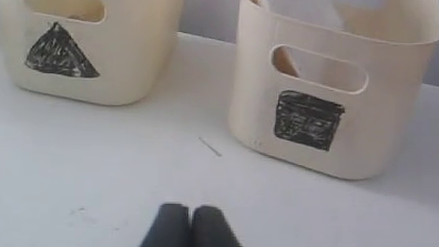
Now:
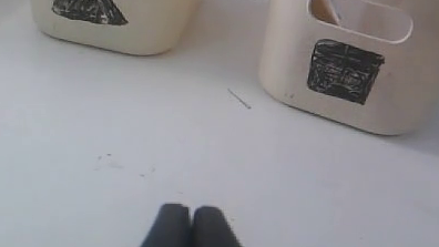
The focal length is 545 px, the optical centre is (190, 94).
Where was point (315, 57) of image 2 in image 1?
[280, 106]
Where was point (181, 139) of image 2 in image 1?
[152, 190]
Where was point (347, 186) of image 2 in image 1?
[314, 233]
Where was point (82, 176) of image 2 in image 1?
[55, 233]
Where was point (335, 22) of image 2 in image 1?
[296, 75]
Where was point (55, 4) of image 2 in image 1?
[28, 59]
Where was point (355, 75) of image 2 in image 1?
[318, 124]
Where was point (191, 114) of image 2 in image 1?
[162, 164]
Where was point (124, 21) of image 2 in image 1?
[96, 74]
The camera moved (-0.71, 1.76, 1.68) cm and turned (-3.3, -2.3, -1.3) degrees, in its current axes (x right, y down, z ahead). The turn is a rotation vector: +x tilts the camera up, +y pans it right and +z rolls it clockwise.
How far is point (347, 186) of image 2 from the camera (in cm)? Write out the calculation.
In image 1: (314, 233)
Lens distortion: small
Without the rotation = (314, 233) rotated by (3.3, 2.3, 1.3) degrees = (333, 204)
Parallax in y = 204 − 186 = 18 px
Pixels from centre = 204 − 94 = 110 px
Depth = (focal length × move down − pixels from centre × move ahead) / parallax = (545 × 1.76 − 110 × 1.68) / 18 = (959.2 − 184.8) / 18 = 774.4 / 18 = 43.0 cm
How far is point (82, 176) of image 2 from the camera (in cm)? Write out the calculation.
In image 1: (55, 233)
Lens distortion: small
Without the rotation = (55, 233) rotated by (3.3, 2.3, 1.3) degrees = (77, 196)
Parallax in y = 196 − 176 = 20 px
Pixels from centre = 196 − 94 = 102 px
Depth = (focal length × move down − pixels from centre × move ahead) / parallax = (545 × 1.76 − 102 × 1.68) / 20 = (959.2 − 171.36) / 20 = 787.84 / 20 = 39.4 cm
